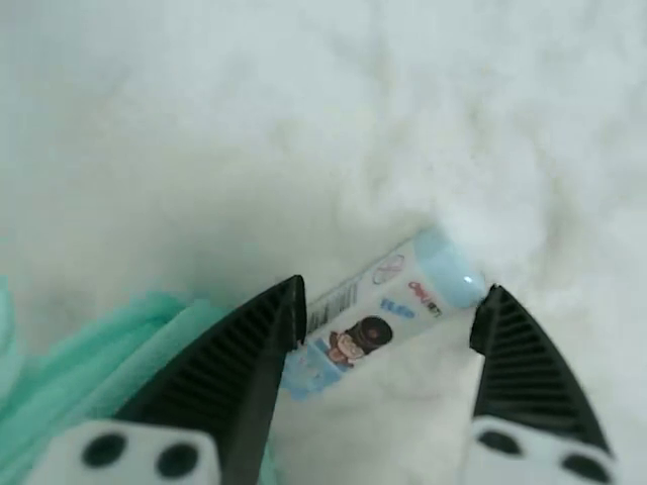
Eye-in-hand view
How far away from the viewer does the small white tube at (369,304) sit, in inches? approx. 5.5 inches
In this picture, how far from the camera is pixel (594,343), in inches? approx. 5.8 inches
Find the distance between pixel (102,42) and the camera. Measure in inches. approx. 5.2 inches
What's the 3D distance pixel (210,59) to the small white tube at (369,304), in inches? approx. 3.4 inches
